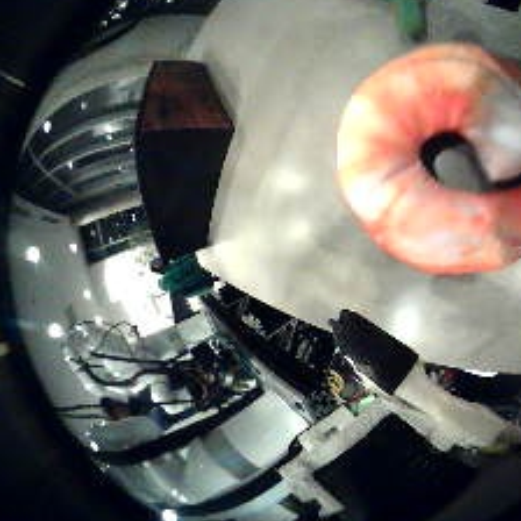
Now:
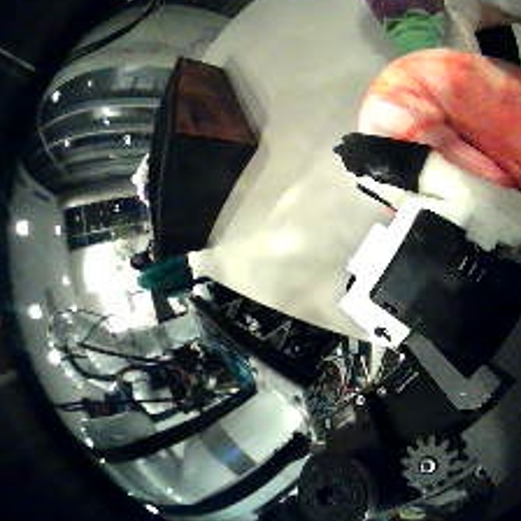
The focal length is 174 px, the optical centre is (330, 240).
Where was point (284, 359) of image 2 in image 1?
[287, 360]
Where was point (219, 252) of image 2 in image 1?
[218, 249]
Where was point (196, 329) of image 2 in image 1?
[209, 328]
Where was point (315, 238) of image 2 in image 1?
[302, 224]
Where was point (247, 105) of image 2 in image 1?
[225, 90]
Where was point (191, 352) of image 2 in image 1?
[209, 350]
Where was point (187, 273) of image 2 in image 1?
[205, 270]
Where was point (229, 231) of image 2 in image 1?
[223, 225]
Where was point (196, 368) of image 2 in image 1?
[213, 366]
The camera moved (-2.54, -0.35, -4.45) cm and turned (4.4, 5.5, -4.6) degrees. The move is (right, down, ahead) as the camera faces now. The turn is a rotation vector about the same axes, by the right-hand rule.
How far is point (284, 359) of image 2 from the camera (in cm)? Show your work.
Match in image 1: (287, 360)
Lens distortion: too large to triangulate
Estimated depth ≈ 27.1 cm
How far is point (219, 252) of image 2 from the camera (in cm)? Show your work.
Match in image 1: (218, 249)
Lens distortion: too large to triangulate
Estimated depth ≈ 38.9 cm
